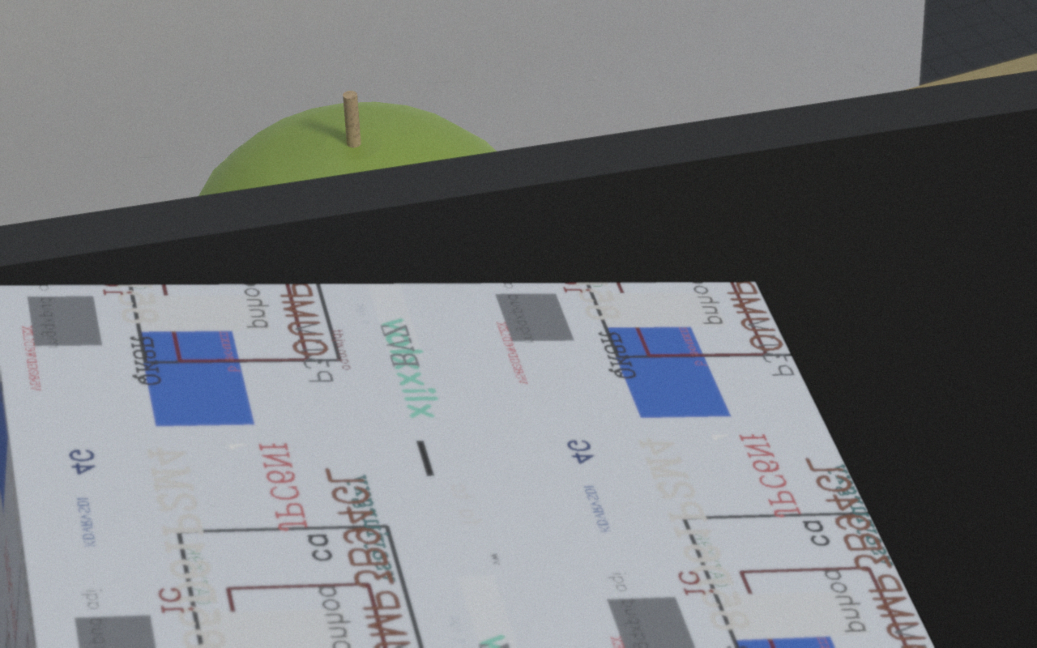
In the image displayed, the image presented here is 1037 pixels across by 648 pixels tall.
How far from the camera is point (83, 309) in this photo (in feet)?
1.08

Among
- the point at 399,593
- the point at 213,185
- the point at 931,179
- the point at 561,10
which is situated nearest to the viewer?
the point at 399,593

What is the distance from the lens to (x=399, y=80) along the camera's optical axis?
66.5 centimetres

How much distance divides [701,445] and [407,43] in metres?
0.35

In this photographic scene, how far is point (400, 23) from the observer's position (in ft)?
2.15

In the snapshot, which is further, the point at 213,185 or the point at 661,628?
the point at 213,185

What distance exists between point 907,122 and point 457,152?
0.399 feet

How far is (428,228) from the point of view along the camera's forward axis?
1.302 ft

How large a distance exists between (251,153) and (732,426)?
0.20 metres

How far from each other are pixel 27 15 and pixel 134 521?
0.33 m

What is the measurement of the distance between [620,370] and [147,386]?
0.180ft

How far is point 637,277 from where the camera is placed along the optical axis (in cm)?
41.0

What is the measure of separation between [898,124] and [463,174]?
0.06 meters

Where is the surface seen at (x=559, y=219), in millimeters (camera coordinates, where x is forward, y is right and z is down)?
(401, 6, -14)

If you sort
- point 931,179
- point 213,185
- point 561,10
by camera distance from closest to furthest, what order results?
point 931,179
point 213,185
point 561,10

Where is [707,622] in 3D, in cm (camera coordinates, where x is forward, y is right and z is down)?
(30.0, 2.0, 3.1)

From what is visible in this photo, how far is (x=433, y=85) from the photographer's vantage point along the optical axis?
67.0cm

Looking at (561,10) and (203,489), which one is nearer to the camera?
(203,489)

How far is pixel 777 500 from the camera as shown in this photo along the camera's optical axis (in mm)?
319

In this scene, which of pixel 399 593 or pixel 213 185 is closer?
pixel 399 593

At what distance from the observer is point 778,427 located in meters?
0.33

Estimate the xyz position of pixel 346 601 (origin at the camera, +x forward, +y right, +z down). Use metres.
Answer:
(0.294, -0.017, 0.028)

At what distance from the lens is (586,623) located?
0.975ft
